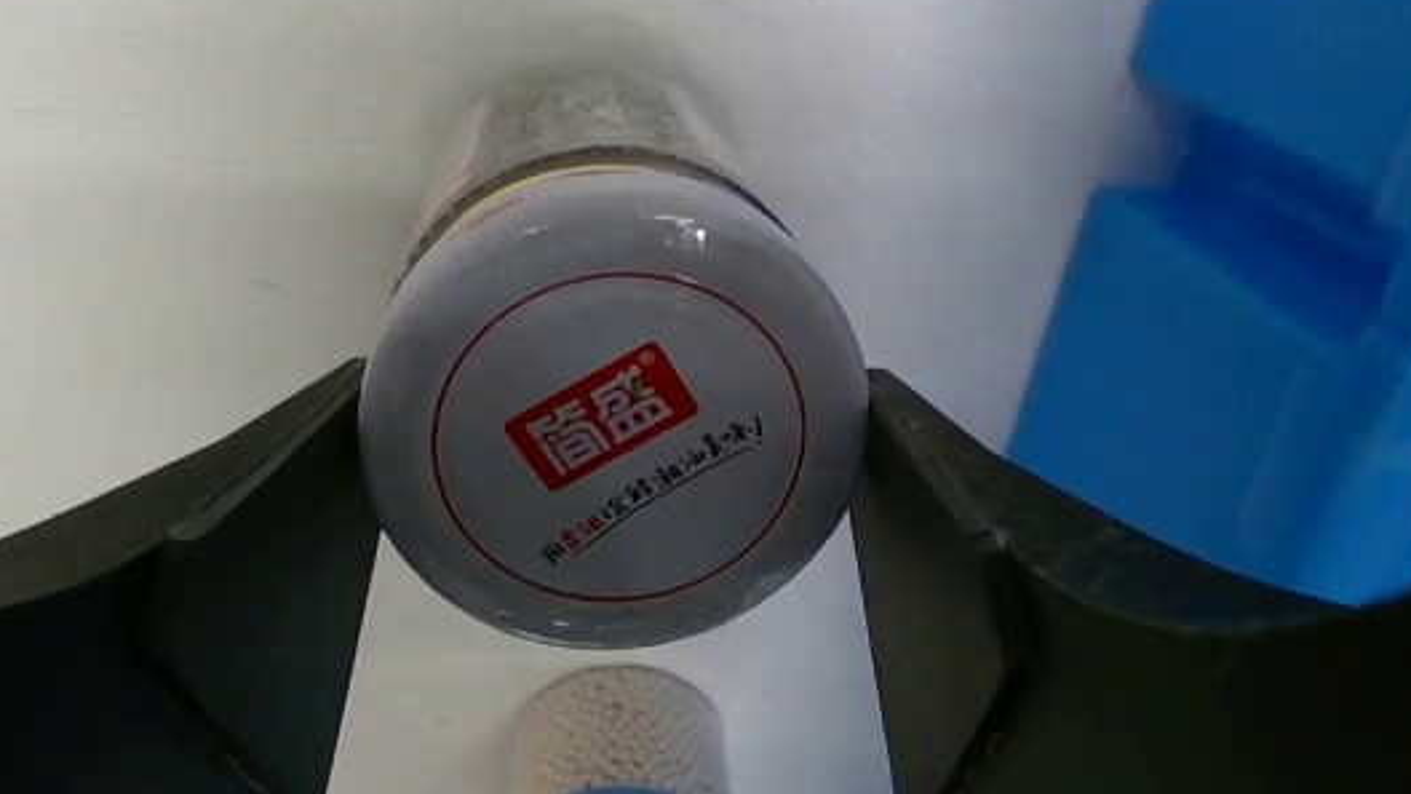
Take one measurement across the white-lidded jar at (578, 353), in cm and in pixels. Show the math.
Physical size ~ 5.8 cm
Edge pixels: (397, 291), (862, 452)
Size in pixels = sqrt((862 - 397)**2 + (452 - 291)**2) = 492 px
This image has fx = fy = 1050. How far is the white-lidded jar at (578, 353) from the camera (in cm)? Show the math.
Distance from the camera = focal length * physical size / size in pixels = 1050 * 5.8 / 492 = 12.4 cm
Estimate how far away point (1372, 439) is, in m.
0.14
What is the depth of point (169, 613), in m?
0.08
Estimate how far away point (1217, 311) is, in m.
0.18
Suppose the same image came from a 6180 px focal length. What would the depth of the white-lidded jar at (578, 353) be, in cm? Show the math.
Distance from the camera = focal length * physical size / size in pixels = 6180 * 5.8 / 492 = 72.9 cm
